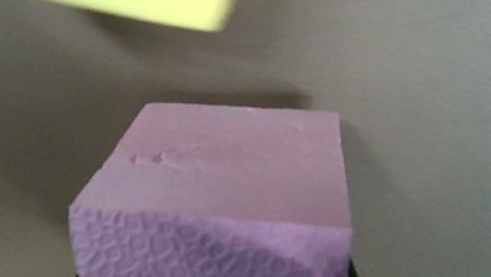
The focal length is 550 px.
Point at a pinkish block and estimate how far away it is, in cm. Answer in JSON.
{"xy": [212, 225], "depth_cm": 11.3}
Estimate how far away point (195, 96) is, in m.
0.185
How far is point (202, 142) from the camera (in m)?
0.148
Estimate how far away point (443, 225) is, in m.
0.196
